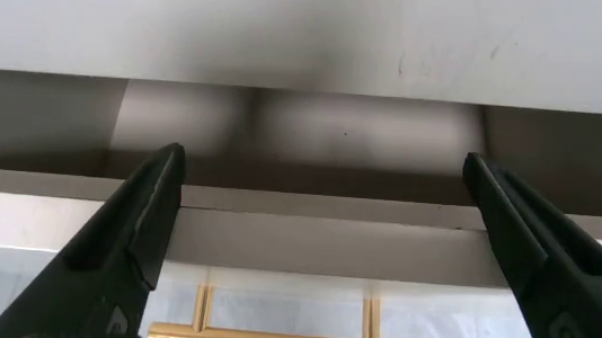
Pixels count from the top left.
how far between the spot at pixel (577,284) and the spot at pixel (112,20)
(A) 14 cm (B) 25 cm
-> (A) 14 cm
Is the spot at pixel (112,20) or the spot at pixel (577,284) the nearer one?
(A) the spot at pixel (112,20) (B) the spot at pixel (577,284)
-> (B) the spot at pixel (577,284)
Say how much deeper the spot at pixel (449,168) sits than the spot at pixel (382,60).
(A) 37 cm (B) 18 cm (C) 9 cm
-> (B) 18 cm
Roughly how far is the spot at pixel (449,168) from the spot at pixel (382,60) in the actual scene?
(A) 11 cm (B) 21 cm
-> (B) 21 cm
